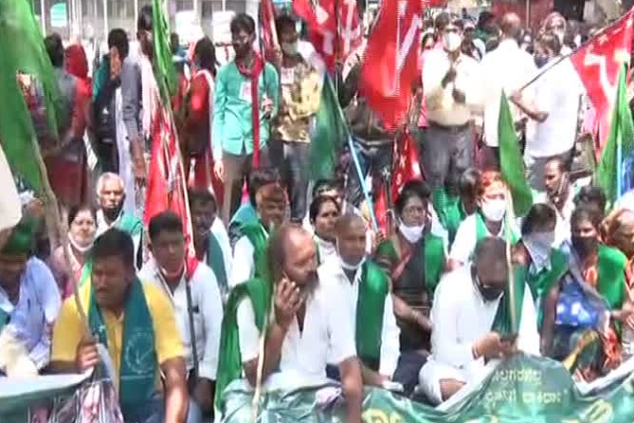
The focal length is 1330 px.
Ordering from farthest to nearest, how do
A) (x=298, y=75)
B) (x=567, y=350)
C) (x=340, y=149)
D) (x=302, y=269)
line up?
(x=298, y=75) > (x=340, y=149) > (x=567, y=350) > (x=302, y=269)

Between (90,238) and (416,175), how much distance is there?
224 centimetres

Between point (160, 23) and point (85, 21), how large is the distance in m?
9.14

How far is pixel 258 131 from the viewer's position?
759 centimetres

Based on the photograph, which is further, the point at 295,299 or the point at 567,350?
the point at 567,350

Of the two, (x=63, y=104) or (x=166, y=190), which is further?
(x=63, y=104)

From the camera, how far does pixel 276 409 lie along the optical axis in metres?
4.23

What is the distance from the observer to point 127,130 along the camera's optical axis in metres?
8.08

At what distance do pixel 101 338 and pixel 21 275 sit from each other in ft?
2.05

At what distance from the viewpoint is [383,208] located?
22.7ft

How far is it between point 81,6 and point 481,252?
11604mm

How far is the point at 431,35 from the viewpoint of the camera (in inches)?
409

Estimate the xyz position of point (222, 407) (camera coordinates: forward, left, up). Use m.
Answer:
(4.30, 0.31, -0.64)

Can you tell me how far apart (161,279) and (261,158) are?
120 inches

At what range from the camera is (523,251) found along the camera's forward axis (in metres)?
5.38

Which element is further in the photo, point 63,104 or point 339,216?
point 63,104

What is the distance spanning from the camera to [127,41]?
28.3 ft

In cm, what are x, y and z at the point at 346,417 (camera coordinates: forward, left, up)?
(424, -9, -66)

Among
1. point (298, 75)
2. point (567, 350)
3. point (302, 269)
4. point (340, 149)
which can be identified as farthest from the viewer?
point (298, 75)

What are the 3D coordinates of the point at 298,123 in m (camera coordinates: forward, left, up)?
(7.62, 0.10, 0.50)

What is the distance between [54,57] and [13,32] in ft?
10.3

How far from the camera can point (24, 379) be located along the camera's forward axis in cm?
370

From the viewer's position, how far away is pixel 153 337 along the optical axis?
4090 millimetres
